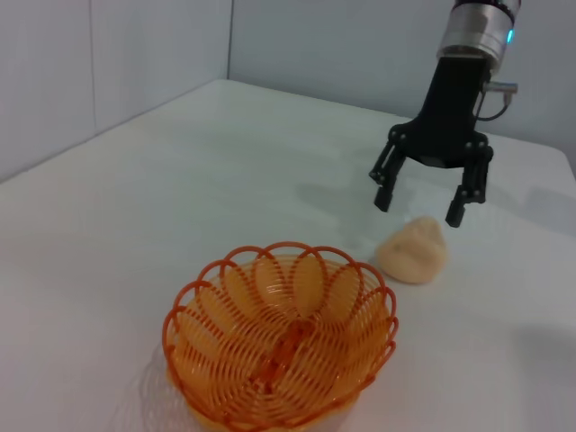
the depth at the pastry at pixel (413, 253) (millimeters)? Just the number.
476
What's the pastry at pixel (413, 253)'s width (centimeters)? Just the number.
5.9
